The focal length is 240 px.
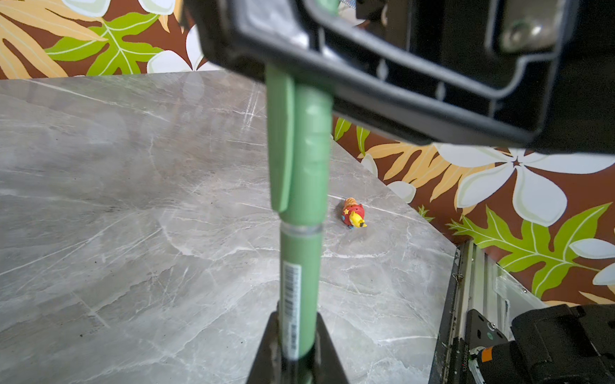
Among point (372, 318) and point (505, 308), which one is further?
point (505, 308)

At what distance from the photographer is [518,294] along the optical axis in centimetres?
53.8

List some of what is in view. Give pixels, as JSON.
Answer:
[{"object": "green pen cap", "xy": [308, 145]}]

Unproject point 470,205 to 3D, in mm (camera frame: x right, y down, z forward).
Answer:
(376, 30, 573)

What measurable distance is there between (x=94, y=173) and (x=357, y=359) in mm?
411

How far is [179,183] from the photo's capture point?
34.8 centimetres

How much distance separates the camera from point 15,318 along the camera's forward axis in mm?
191

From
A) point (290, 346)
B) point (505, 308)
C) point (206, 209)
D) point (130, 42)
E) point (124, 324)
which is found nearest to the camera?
point (290, 346)

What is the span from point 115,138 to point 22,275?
207 mm

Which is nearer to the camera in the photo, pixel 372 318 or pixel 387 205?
pixel 372 318

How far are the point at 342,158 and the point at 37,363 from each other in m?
0.557

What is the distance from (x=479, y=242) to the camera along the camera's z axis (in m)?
0.594

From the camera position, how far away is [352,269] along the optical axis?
1.277 ft

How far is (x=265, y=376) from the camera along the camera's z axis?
64mm

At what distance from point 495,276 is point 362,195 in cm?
33.5

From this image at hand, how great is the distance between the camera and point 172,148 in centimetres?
38.5

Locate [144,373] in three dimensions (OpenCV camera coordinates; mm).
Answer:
(-149, 155, 207)

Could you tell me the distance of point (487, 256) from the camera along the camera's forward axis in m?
0.591
